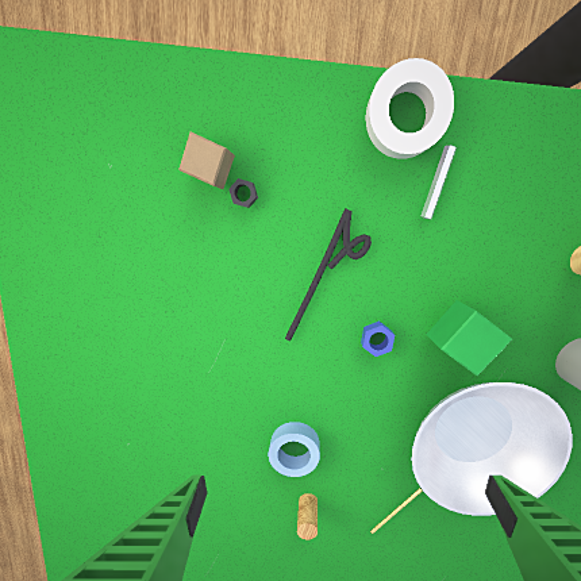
The up/down move of the end effector in its own frame that lines it up with the nut at (237, 187) is 8.1 cm up.
Getting the TCP in line with the cube at (207, 161) takes 8.7 cm to the left and 9.9 cm up.
For the arm to point straight at the driver bit at (438, 181), its up/down shift in the gripper's own frame is 8.5 cm up.
From the fingertips, the distance to the cube at (468, 337) comes to 19.4 cm.
The left/right displacement of the roll of tape at (430, 95) relative to the tool tip is 7.2 cm to the right.
